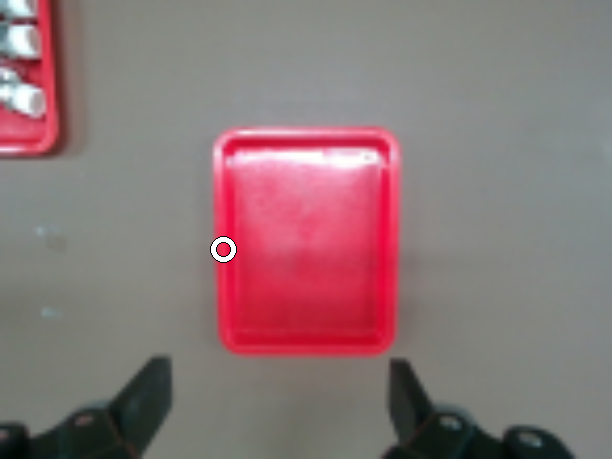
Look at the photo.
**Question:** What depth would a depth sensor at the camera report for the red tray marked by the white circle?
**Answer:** About 21.2 inches

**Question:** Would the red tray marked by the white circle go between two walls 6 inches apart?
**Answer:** No

